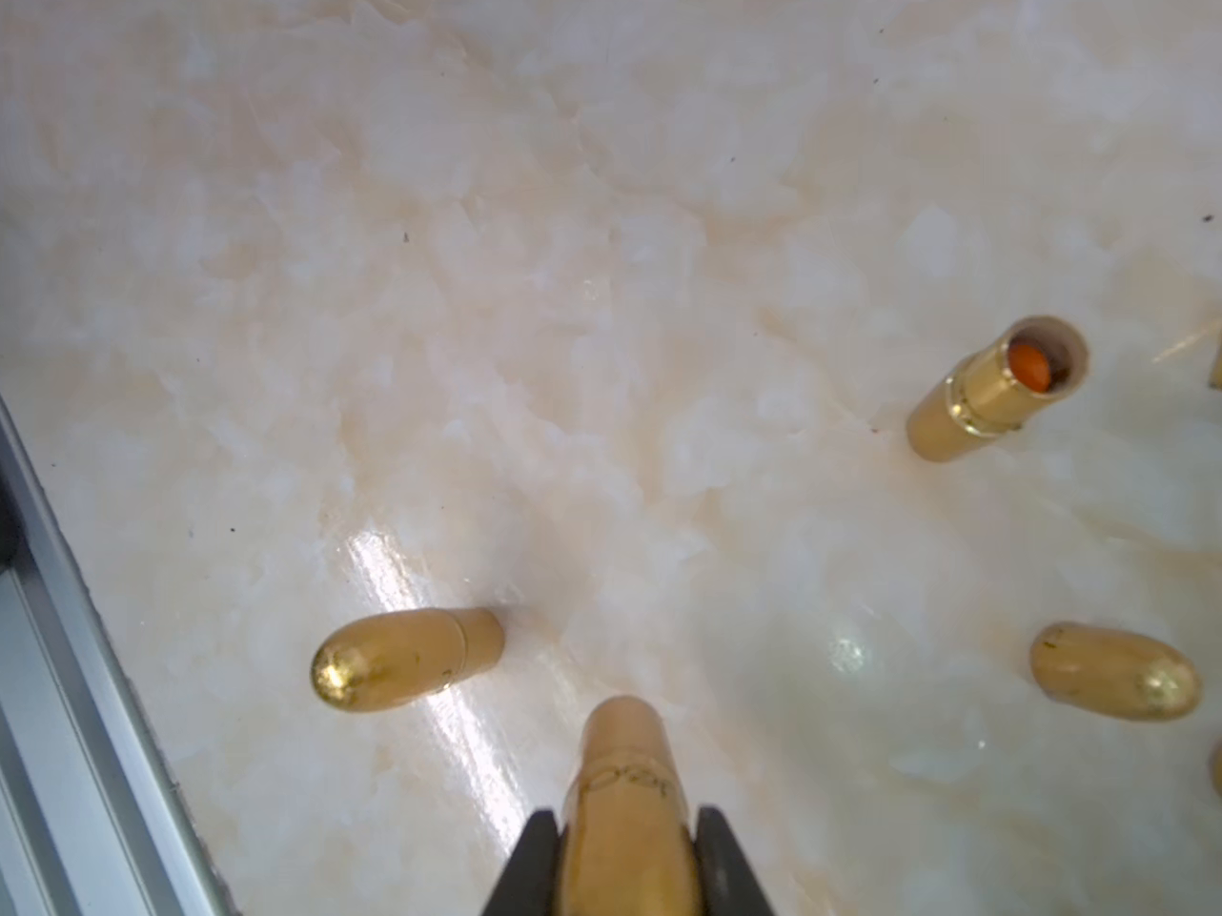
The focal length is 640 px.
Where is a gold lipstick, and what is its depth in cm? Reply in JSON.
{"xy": [628, 887], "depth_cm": 7.3}
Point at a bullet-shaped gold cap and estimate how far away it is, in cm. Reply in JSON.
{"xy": [1117, 673], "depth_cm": 14.0}
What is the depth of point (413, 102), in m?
0.223
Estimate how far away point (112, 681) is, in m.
0.205
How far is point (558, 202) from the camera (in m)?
0.209
